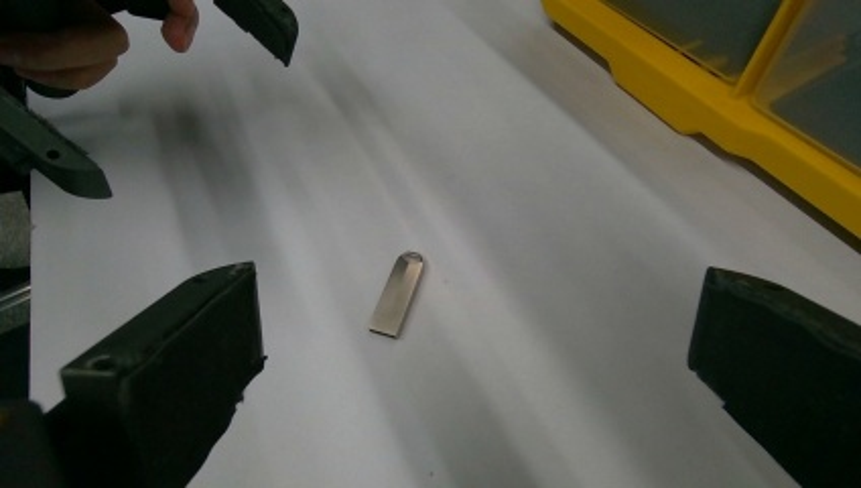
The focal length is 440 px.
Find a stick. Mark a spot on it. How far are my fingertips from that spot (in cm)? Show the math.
Where the fingertips would meet: at (464, 269), depth: about 11.2 cm
Stick: at (396, 293), depth: about 18.6 cm
Forward = object depth - fingertip depth = 18.6 - 11.2 = 7.4 cm
Right of the fingertips: about -2.3 cm
Down from the fingertips: about 1.5 cm
Total distance = sqrt(forward^2 + right^2 + down^2) = sqrt(7.4^2 + (-2.3)^2 + 1.5^2) = 7.9 cm
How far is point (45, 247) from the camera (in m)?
0.229
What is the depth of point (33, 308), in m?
0.208
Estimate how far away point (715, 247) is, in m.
0.184
